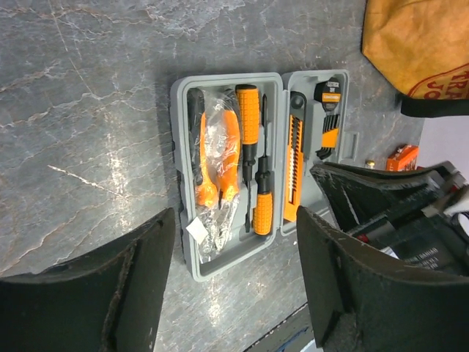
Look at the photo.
1. Forward gap along the approach axis between gripper tips and the screwdriver seen at column 246, row 92?
(A) 0.106 metres
(B) 0.150 metres
(B)
2. how far sideways is the screwdriver seen at column 246, row 92 from the tool tip
0.010 metres to the right
